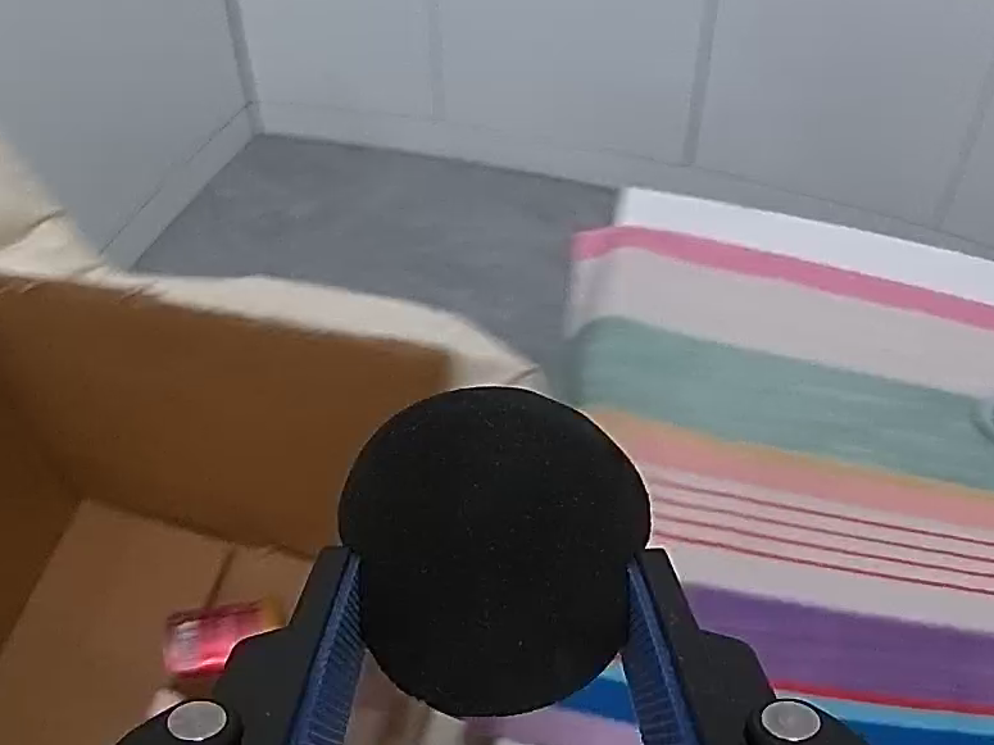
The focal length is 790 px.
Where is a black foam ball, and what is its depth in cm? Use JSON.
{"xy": [494, 522], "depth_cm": 12.1}
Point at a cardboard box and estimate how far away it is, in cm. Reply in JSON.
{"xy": [53, 469], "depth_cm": 48.1}
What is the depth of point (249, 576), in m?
0.476
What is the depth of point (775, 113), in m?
1.196
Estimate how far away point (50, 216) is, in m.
0.507
